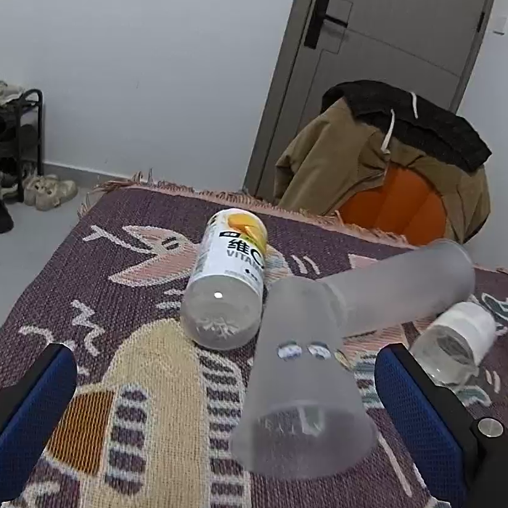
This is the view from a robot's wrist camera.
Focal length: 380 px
In the real world, how wide is the bottle located at <226, 285> (m)? Just the number. It may not be in the frame, in which case answer skip.
0.058
